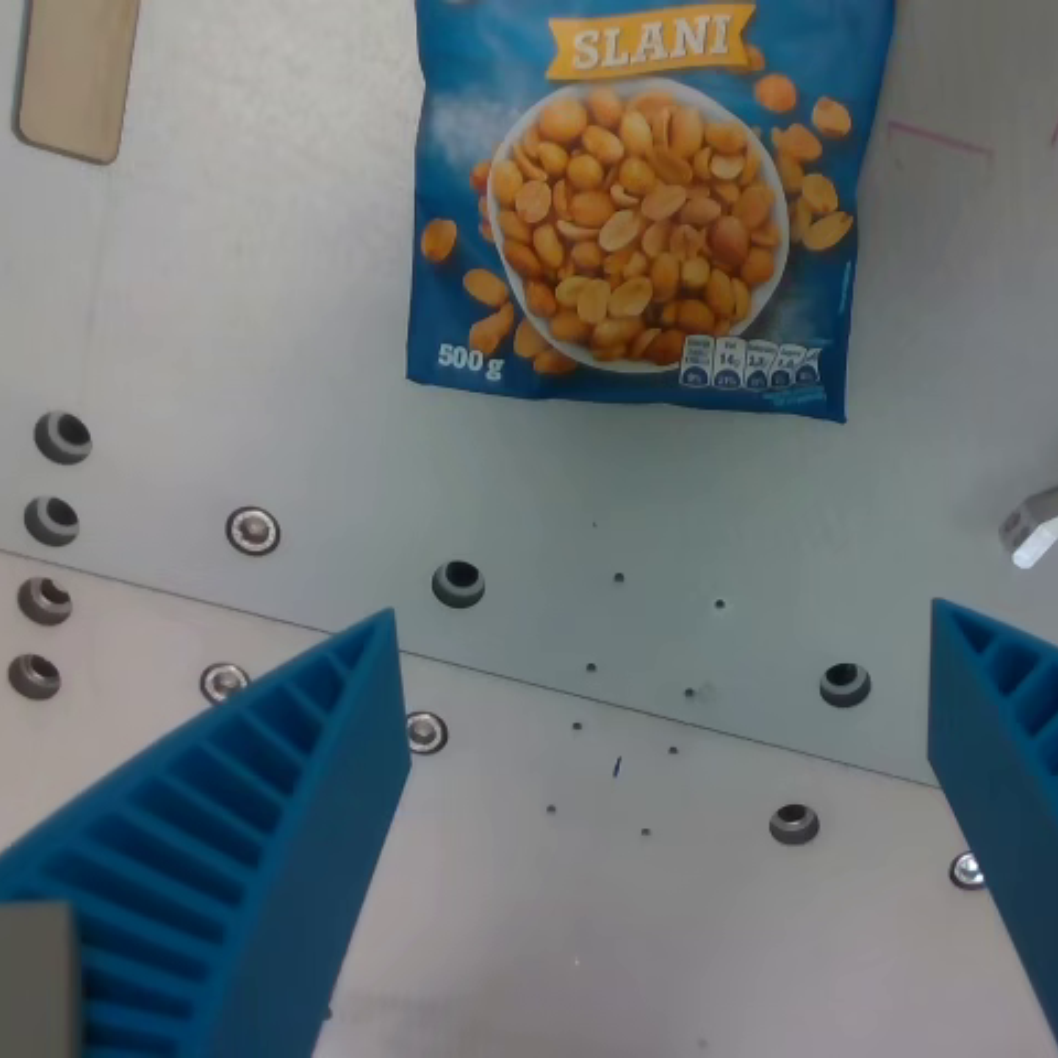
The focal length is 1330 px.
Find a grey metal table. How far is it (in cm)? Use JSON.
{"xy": [666, 730], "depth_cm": 48.5}
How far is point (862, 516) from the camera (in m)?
0.452
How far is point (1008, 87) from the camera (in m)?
0.399
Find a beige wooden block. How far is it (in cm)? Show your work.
Location: (76, 78)
Edge pixels: (21, 68), (125, 83)
Apparent span = √((125 - 21)² + (83 - 68)²) = 105 px
Real span ≈ 3.1 cm
Depth = focal length · real span / apparent span = 1330 · 3.1 / 105 = 39.3 cm
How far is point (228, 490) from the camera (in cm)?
45.0
